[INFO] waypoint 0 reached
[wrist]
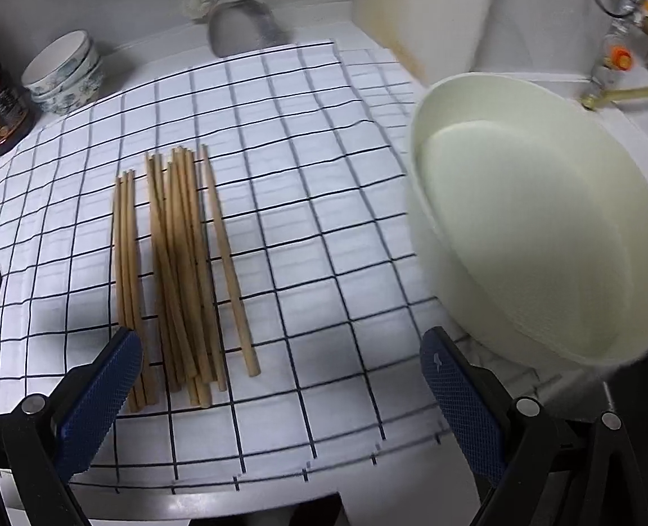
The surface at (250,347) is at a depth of 24 cm.
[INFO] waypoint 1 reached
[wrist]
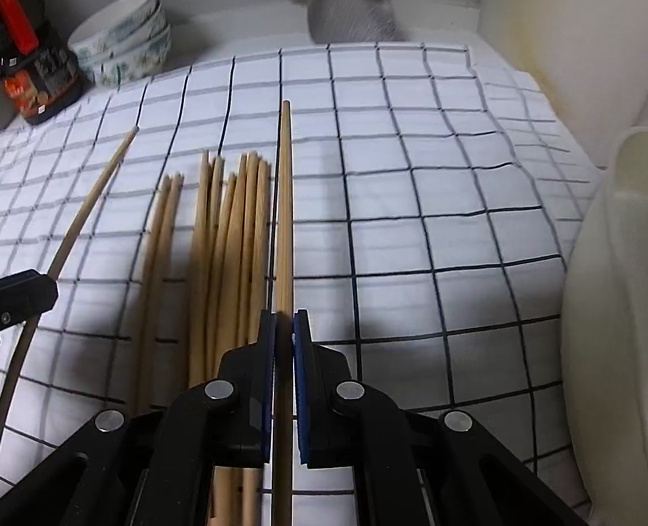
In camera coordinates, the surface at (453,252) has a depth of 20 cm.
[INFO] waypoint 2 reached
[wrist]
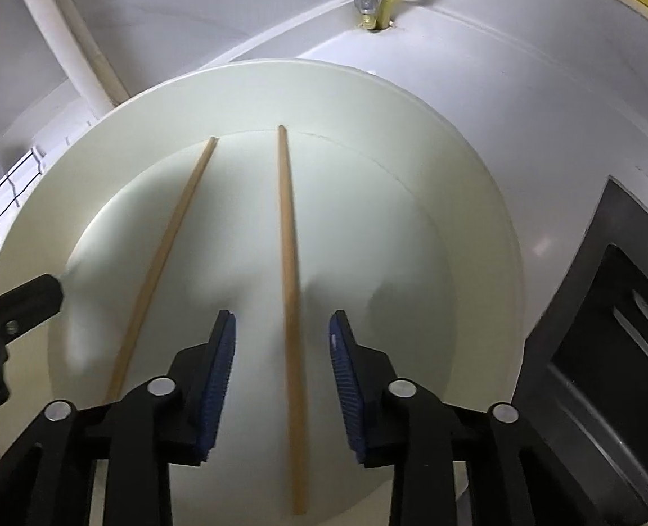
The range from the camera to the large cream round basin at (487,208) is 14 cm.
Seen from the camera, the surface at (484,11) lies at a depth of 25 cm.
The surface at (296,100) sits 21 cm from the camera.
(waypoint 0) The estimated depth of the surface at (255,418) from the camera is 21 cm.
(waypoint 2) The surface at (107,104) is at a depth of 21 cm.
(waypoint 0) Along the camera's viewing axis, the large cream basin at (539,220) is 27 cm out.
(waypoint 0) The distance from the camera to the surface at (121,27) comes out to 36 cm.
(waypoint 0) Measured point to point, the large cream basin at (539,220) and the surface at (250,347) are 27 cm apart.
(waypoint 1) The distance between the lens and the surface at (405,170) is 23 cm.
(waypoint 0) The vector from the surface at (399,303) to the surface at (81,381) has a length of 22 cm.
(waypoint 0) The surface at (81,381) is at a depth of 7 cm.
